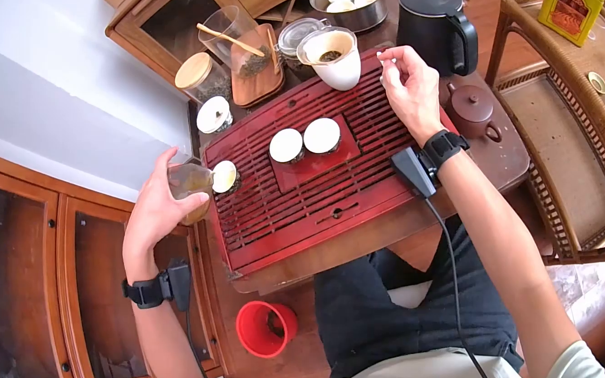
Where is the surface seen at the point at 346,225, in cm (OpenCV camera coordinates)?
(6.2, 5.1, 39.0)

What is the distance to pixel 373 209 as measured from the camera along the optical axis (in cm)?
38.2

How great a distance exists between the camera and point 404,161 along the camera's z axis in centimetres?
33.4

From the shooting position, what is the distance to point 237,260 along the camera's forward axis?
0.449 meters

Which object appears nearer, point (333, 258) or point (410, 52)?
point (410, 52)

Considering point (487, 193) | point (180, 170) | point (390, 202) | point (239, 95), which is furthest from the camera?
point (239, 95)

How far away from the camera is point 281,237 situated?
0.428m

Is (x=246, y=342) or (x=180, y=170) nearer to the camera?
(x=180, y=170)

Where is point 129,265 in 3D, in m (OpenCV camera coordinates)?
(-0.214, 0.090, 0.285)

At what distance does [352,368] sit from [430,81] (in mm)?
486

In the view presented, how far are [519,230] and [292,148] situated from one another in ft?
1.063

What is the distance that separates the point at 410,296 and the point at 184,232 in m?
1.057

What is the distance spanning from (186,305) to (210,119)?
0.392 meters

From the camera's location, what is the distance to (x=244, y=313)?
96.9cm

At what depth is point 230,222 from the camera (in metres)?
0.472

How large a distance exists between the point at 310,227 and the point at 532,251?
306mm

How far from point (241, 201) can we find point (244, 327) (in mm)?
704

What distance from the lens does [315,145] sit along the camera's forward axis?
39.3 cm

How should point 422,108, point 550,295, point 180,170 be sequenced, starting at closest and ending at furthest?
point 550,295 < point 422,108 < point 180,170

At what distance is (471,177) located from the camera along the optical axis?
0.290 meters

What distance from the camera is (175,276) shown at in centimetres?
33.3

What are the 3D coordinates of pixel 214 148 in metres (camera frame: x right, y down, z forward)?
(-0.174, -0.080, 0.530)

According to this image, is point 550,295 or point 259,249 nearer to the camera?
point 550,295
